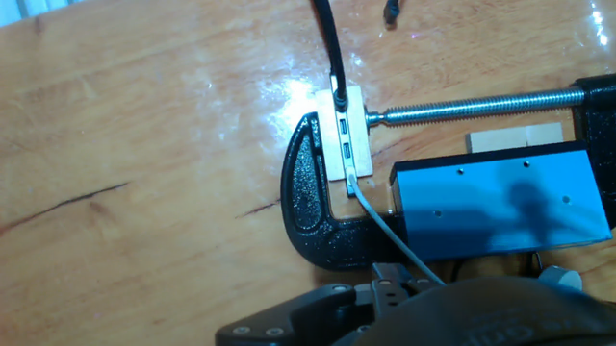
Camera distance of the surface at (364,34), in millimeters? Estimated at 380 mm.
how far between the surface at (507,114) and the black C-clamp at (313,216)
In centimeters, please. roughly 18.9 cm
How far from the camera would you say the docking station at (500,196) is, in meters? Roughly 0.331 m.
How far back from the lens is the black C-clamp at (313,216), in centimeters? I'd estimate 37.5 cm.
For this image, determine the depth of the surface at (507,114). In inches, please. 14.8 in or so.
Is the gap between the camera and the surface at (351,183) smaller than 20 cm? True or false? False.
